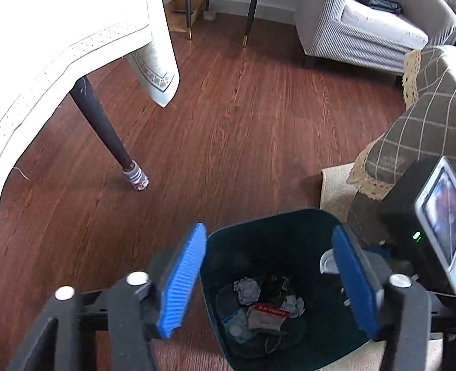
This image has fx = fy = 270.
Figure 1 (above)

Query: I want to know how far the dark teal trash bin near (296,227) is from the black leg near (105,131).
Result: About 420 mm
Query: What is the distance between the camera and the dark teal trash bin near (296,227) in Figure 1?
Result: About 424 mm
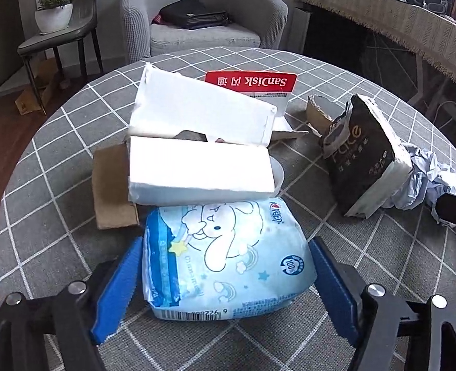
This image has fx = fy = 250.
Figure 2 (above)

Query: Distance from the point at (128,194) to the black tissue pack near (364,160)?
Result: About 130 mm
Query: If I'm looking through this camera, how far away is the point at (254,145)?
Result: About 133 mm
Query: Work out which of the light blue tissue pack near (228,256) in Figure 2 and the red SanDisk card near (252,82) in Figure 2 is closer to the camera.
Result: The light blue tissue pack
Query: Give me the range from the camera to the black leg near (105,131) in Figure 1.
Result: About 514 mm
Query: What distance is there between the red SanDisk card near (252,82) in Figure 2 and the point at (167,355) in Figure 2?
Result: About 183 mm
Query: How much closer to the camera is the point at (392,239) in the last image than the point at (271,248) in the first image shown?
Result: 351 mm
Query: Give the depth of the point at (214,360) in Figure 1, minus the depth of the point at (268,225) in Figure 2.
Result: 375 mm
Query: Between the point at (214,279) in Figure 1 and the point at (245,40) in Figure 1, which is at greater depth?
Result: The point at (245,40) in Figure 1
